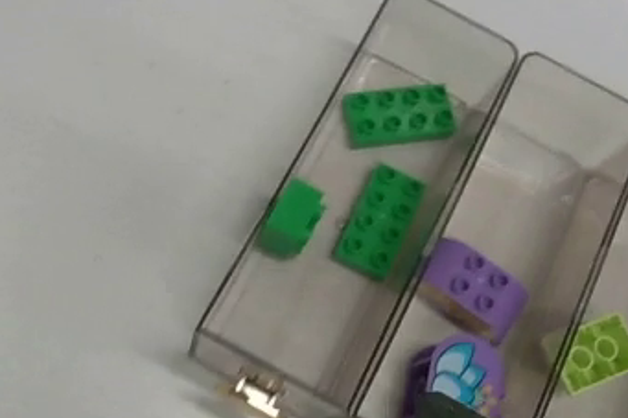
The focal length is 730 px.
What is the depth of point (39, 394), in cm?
36.9
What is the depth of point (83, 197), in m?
0.396
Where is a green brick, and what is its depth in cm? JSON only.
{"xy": [402, 115], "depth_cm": 41.8}
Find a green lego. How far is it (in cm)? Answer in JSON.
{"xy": [374, 234], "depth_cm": 40.1}
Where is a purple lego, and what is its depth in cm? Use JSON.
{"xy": [476, 293], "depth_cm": 38.7}
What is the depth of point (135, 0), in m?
0.427
